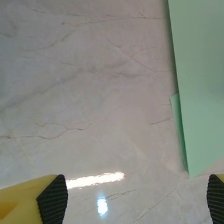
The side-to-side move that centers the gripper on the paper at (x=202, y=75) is 7.6 centimetres right.
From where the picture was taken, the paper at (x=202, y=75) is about 25.7 centimetres away.
